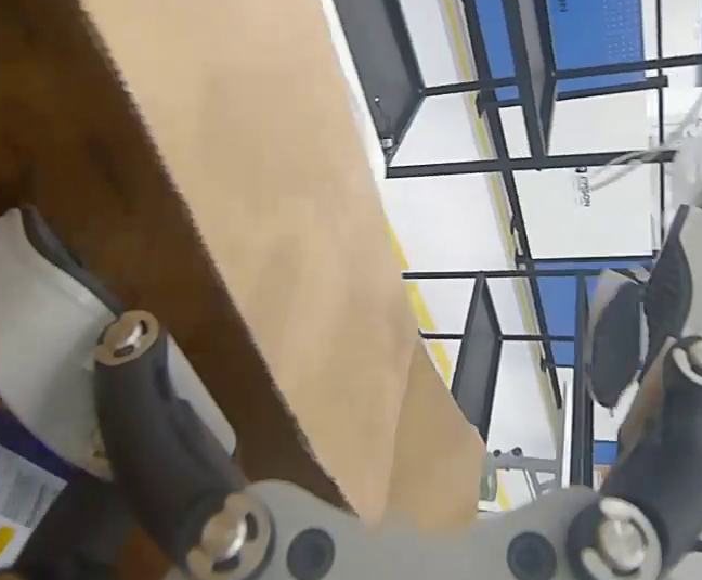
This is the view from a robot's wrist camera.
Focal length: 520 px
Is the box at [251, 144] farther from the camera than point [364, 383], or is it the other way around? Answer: point [364, 383]
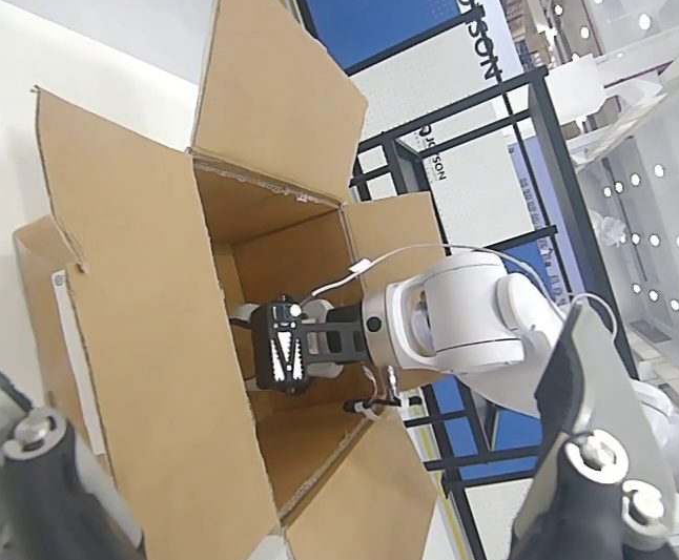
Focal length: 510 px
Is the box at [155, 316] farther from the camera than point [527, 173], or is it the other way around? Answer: point [527, 173]
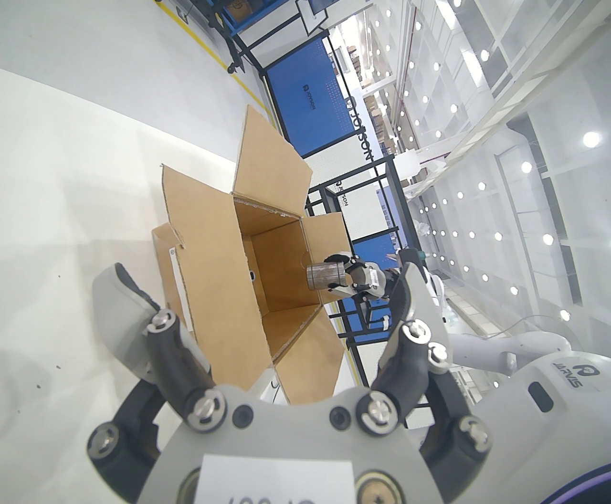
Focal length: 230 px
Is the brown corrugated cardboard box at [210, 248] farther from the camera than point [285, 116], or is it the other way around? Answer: point [285, 116]
